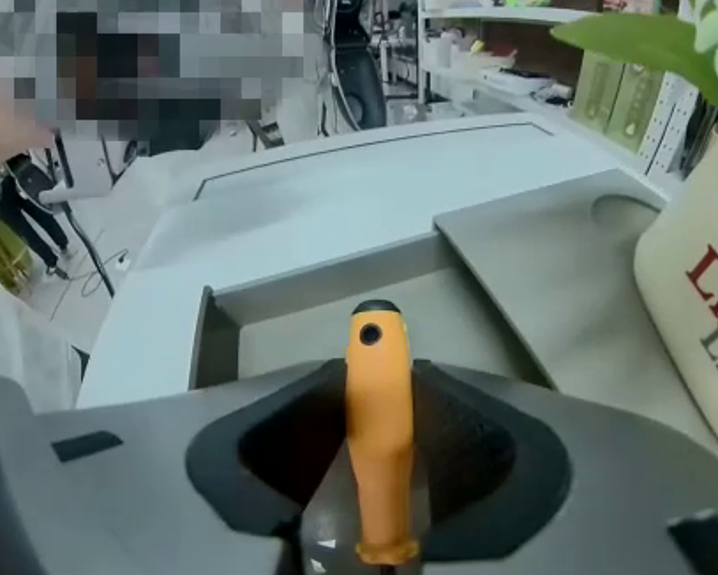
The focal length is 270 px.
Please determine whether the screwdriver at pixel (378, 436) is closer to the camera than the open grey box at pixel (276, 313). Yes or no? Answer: Yes.
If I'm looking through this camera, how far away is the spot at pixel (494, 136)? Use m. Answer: 0.302
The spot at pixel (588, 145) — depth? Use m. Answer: 0.267
